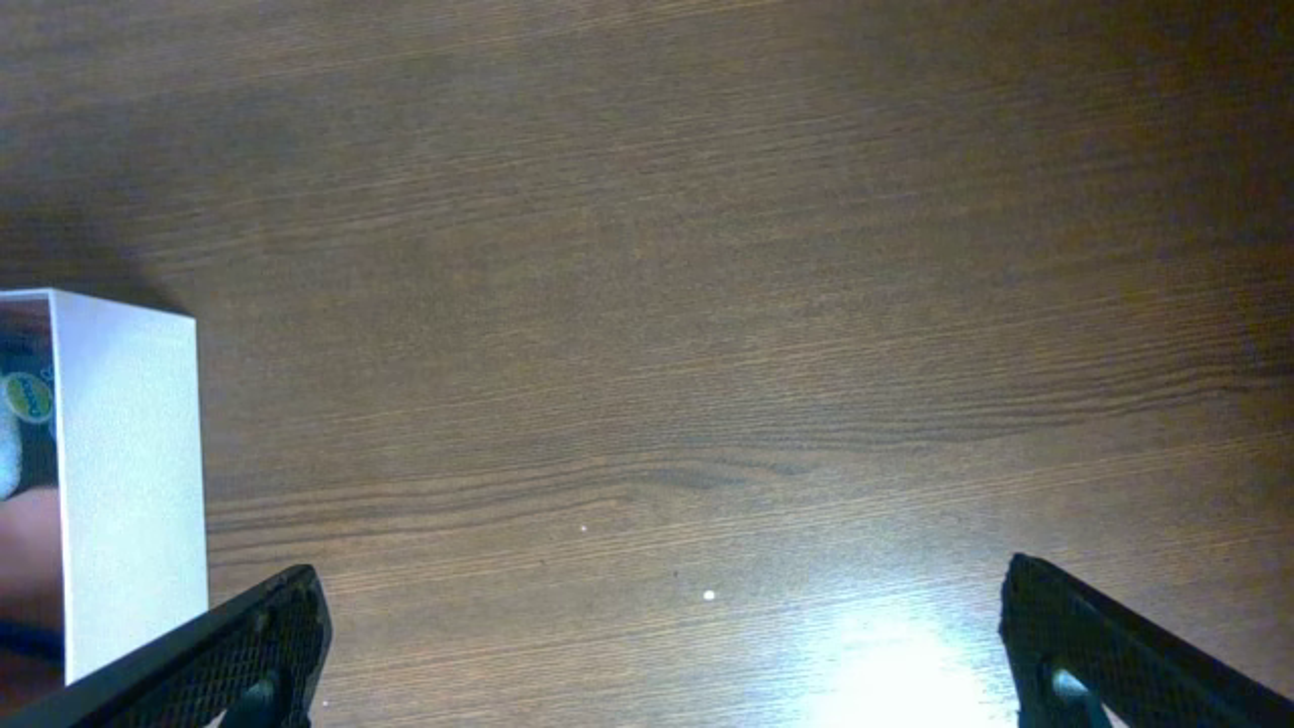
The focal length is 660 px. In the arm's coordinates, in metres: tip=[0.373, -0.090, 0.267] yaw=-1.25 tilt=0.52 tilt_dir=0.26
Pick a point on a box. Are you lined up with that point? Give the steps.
Box: pixel (132, 538)
Where the gripper would land: (627, 468)
Gap right in the picture ~ -0.233 m
Gap up in the picture ~ -0.031 m
Picture right, in the arm's axes = (cos(yaw), sin(yaw)) = (cos(-1.25), sin(-1.25)) = (0.315, -0.949)
Picture up, in the arm's axes = (-sin(yaw), cos(yaw)) = (0.949, 0.315)
Move = gap right * picture right + gap up * picture up = -0.233 * (0.315, -0.949) + (-0.031) * (0.949, 0.315) = (-0.103, 0.211) m
New position = tip + move = (0.373, -0.090) + (-0.103, 0.211) = (0.270, 0.121) m
Length of the move = sqrt((-0.103)**2 + 0.211**2) = 0.235 m
Lined up (within 0.02 m)? 0.235 >= 0.02, so no
